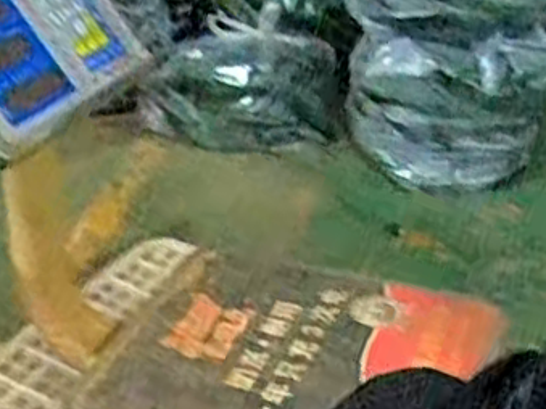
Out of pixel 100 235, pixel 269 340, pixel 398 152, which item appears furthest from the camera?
pixel 398 152

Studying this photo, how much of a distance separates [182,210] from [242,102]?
220 mm

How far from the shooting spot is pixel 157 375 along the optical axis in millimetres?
846

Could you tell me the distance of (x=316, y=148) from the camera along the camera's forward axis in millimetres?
1718

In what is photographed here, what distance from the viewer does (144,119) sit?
5.968 feet

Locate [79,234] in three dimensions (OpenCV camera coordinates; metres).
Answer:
(-0.298, 0.046, 1.517)

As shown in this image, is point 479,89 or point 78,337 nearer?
point 78,337

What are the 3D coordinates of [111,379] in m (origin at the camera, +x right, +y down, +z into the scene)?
(-0.137, 0.150, 0.837)

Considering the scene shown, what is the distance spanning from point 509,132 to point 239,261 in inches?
21.37

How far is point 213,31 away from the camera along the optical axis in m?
1.802

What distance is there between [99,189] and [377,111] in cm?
49.7

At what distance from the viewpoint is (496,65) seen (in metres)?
1.626

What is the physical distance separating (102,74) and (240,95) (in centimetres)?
85.5

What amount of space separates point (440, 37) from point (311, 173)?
0.335m

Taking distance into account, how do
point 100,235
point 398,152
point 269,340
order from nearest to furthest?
point 269,340 → point 100,235 → point 398,152

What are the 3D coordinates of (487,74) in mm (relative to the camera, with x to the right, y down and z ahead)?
(369, -224, 1617)

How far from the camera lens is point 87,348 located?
94.5 centimetres

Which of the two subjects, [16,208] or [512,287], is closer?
[16,208]

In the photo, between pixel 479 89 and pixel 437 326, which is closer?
pixel 437 326

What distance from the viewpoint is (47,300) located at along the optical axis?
3.076 ft

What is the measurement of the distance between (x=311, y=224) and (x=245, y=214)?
0.392 ft

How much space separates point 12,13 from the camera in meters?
0.804

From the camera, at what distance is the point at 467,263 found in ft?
5.404
